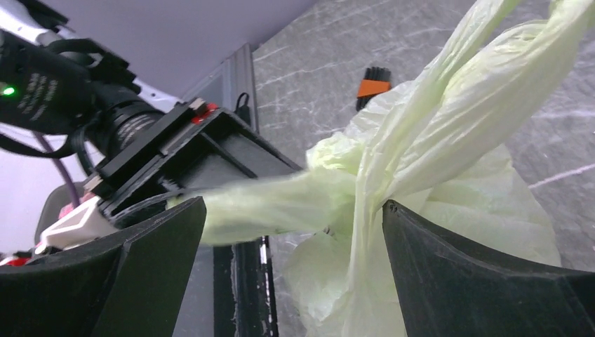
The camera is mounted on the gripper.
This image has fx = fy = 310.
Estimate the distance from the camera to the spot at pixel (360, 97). ~18.3 inches
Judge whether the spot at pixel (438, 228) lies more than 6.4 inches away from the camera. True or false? False
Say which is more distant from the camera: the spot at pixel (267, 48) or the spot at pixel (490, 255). The spot at pixel (267, 48)
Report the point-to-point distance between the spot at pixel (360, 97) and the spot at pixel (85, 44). ~13.5 inches
